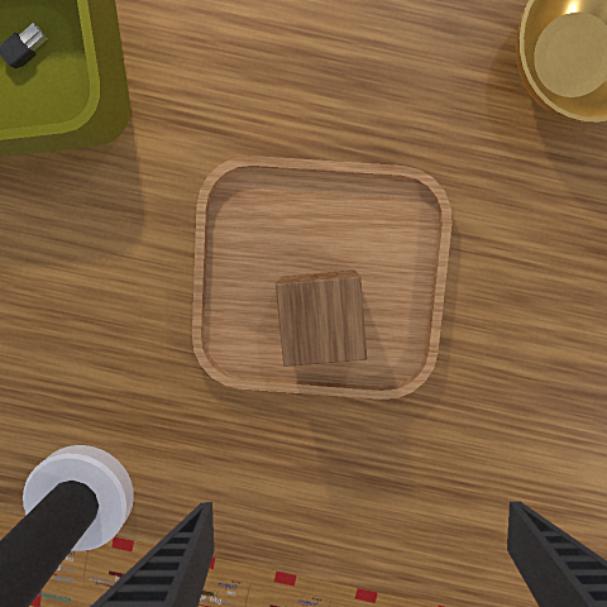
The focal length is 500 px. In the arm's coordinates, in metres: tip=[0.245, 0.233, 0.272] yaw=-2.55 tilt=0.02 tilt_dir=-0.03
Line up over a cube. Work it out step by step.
Cube: pixel (321, 318)
Spot straight below the gripper: (332, 321)
Offset right in the picture: about -0.007 m
Offset up in the picture: about 0.002 m
Picture right, in the arm's axes = (cos(yaw), sin(yaw)) = (cos(-2.55), sin(-2.55)) = (-0.830, -0.558)
Picture up, in the arm's axes = (-sin(yaw), cos(yaw)) = (0.558, -0.830)
Move = offset right * picture right + offset up * picture up = -0.007 * (-0.830, -0.558) + 0.002 * (0.558, -0.830) = (0.007, 0.002) m
Target = tip + move = (0.245, 0.233) + (0.007, 0.002) = (0.252, 0.235) m
Distance to move = sqrt(0.007^2 + 0.002^2) = 0.007 m
Already lined up (within 0.02 m)? 0.007 < 0.02, so yes
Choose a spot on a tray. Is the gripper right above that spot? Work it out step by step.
Tray: pixel (319, 234)
Spot straight below the gripper: (332, 321)
Offset right in the picture: about -0.008 m
Offset up in the picture: about 0.061 m
Picture right, in the arm's axes = (cos(yaw), sin(yaw)) = (cos(-2.55), sin(-2.55)) = (-0.830, -0.558)
Picture up, in the arm's axes = (-sin(yaw), cos(yaw)) = (0.558, -0.830)
Move = offset right * picture right + offset up * picture up = -0.008 * (-0.830, -0.558) + 0.061 * (0.558, -0.830) = (0.041, -0.046) m
Target = tip + move = (0.245, 0.233) + (0.041, -0.046) = (0.286, 0.187) m
Distance to move = sqrt(0.041^2 + (-0.046)^2) = 0.062 m
Lined up (within 0.02 m)? 0.062 >= 0.02, so no
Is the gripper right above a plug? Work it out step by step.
Plug: pixel (22, 46)
Spot straight below the gripper: (332, 321)
Offset right in the picture: about -0.234 m
Offset up in the picture: about 0.204 m
Picture right, in the arm's axes = (cos(yaw), sin(yaw)) = (cos(-2.55), sin(-2.55)) = (-0.830, -0.558)
Picture up, in the arm's axes = (-sin(yaw), cos(yaw)) = (0.558, -0.830)
Move = offset right * picture right + offset up * picture up = -0.234 * (-0.830, -0.558) + 0.204 * (0.558, -0.830) = (0.308, -0.039) m
Target = tip + move = (0.245, 0.233) + (0.308, -0.039) = (0.553, 0.194) m
Distance to move = sqrt(0.308^2 + (-0.039)^2) = 0.310 m
Lined up (within 0.02 m)? 0.310 >= 0.02, so no
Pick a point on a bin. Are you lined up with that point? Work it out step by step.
Bin: pixel (1, 95)
Spot straight below the gripper: (332, 321)
Offset right in the picture: about -0.260 m
Offset up in the picture: about 0.171 m
Picture right, in the arm's axes = (cos(yaw), sin(yaw)) = (cos(-2.55), sin(-2.55)) = (-0.830, -0.558)
Picture up, in the arm's axes = (-sin(yaw), cos(yaw)) = (0.558, -0.830)
Move = offset right * picture right + offset up * picture up = -0.260 * (-0.830, -0.558) + 0.171 * (0.558, -0.830) = (0.311, 0.003) m
Target = tip + move = (0.245, 0.233) + (0.311, 0.003) = (0.556, 0.236) m
Distance to move = sqrt(0.311^2 + 0.003^2) = 0.311 m
Lined up (within 0.02 m)? 0.311 >= 0.02, so no
